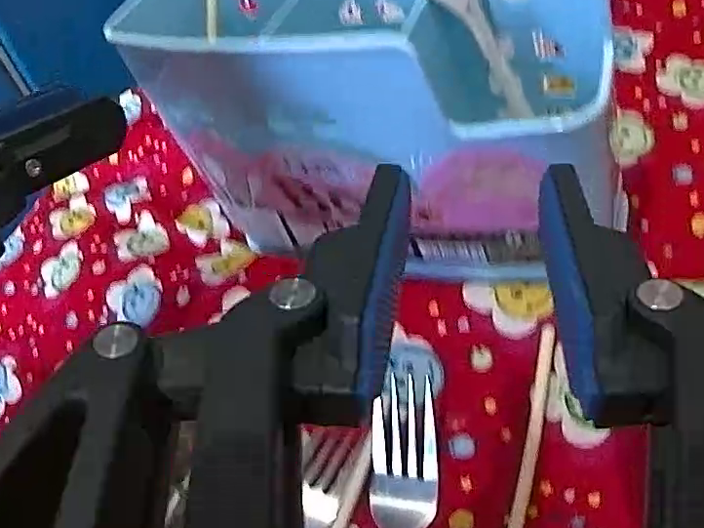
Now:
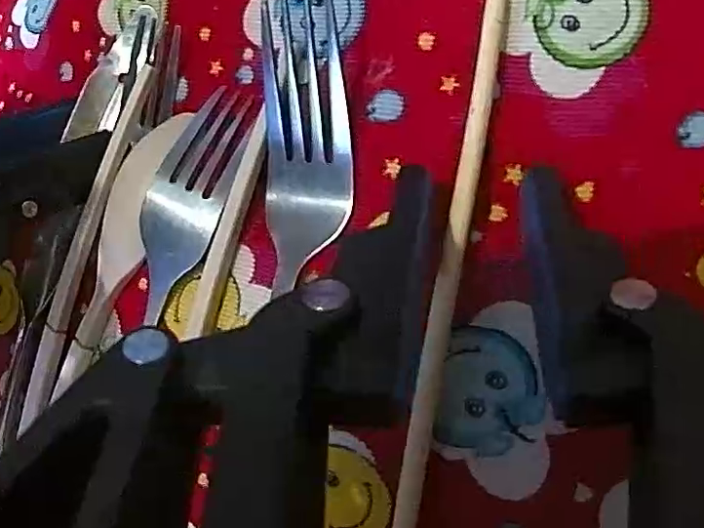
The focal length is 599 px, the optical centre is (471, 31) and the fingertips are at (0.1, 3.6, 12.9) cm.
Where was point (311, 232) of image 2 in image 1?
[407, 523]
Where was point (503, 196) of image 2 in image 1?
[544, 504]
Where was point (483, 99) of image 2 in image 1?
[532, 451]
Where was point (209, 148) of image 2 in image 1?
[327, 461]
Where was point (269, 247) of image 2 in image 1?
out of view
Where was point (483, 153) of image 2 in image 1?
[532, 482]
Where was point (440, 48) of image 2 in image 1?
[500, 412]
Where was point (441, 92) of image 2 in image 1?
[501, 440]
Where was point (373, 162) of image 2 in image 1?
[452, 479]
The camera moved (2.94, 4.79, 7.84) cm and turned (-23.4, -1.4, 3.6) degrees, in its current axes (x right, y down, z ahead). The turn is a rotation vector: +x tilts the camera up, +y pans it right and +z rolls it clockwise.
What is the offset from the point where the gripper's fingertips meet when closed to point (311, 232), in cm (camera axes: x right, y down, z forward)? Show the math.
In image 1: (407, 523)
Lens distortion: significant, but it mostly cancels in the depth
Corrected for the turn = (407, 523) rotated by (23.4, 1.4, -3.6) degrees = (451, 204)
Disparity in x = 451 − 311 = 140 px
Pixels from centre = 451 − 471 = -20 px
Depth = (focal length × move right − pixels from centre × move ahead) / disparity = (599 × 2.94 − (-20) × 7.84) / 140 = (1761.06 − (-156.8)) / 140 = 1917.86 / 140 = 13.7 cm
Right of the camera ≈ -3.9 cm
Down from the camera ≈ 4.9 cm
From the fingertips = (right, down, depth) − fingertips = (-3.9, 4.9, 13.7) − (0.1, 3.6, 12.9) = (-4.0, 1.3, 0.8) cm
Between the fingers? maybe
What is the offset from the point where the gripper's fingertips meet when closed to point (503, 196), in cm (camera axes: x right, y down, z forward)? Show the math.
In image 1: (544, 504)
Lens distortion: too large to triangulate
Depth ≈ 12.5 cm
Right of the camera = (x − centre x) × depth / focal length = (503 − 471) × 12.5 / 599 = 0.7 cm
Down from the camera = (y − centre y) × depth / focal length = (196 − 31) × 12.5 / 599 = 3.4 cm
From the fingertips = (right, down, depth) − fingertips = (0.7, 3.4, 12.5) − (0.1, 3.6, 12.9) = (0.6, -0.2, -0.4) cm
Between the fingers? yes
